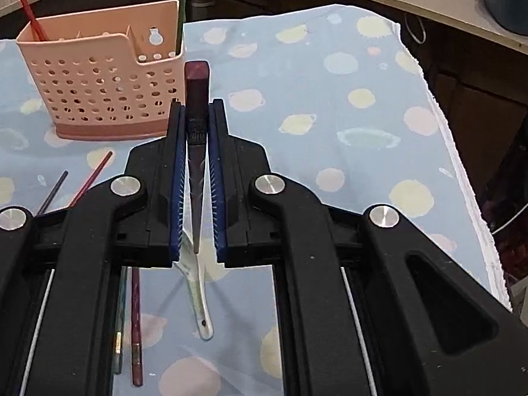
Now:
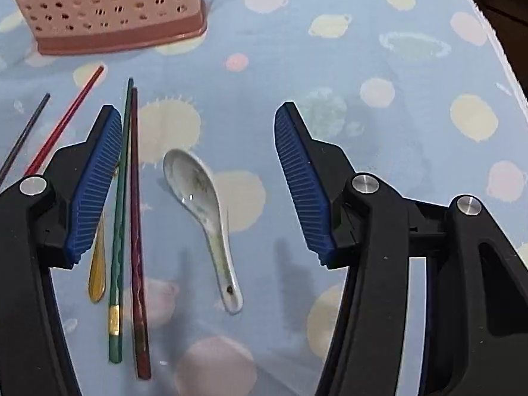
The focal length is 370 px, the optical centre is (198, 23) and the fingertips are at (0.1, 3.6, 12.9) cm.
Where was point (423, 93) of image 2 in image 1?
[369, 179]
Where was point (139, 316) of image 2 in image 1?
[135, 340]
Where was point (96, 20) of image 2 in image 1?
[107, 115]
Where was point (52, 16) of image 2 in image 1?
[71, 109]
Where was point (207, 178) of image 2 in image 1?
[189, 242]
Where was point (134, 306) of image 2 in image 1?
[132, 332]
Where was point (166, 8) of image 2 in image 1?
[164, 109]
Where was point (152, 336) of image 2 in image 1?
[144, 355]
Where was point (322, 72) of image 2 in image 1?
[287, 163]
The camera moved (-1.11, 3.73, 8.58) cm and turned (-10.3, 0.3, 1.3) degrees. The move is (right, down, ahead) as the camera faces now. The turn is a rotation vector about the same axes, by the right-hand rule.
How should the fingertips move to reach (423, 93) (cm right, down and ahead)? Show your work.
In image 1: (369, 179)
Lens distortion: too large to triangulate
Depth ≈ 26.0 cm
Right of the camera ≈ 18.5 cm
Down from the camera ≈ 5.8 cm
Offset = (right, down, depth) − fingertips = (18.5, 5.8, 26.0) − (0.1, 3.6, 12.9) = (18.4, 2.2, 13.1) cm
Between the fingers? no
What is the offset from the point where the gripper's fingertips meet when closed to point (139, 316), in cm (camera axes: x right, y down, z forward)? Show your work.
In image 1: (135, 340)
Lens distortion: too large to triangulate
Depth ≈ 17.1 cm
Right of the camera ≈ -3.6 cm
Down from the camera ≈ 17.9 cm
Offset = (right, down, depth) − fingertips = (-3.6, 17.9, 17.1) − (0.1, 3.6, 12.9) = (-3.7, 14.3, 4.2) cm
Between the fingers? no
